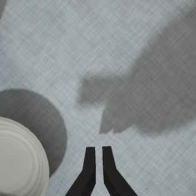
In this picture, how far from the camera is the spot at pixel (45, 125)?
~17.7 centimetres
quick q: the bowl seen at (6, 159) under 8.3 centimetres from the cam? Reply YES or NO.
NO
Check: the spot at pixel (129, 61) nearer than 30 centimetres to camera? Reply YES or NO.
YES
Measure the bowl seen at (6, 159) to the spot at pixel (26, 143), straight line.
~2.4 centimetres
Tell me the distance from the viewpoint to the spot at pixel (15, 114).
~17.7 centimetres
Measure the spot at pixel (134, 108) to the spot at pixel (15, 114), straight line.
~11.0 centimetres
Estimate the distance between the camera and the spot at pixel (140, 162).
~17.7 centimetres
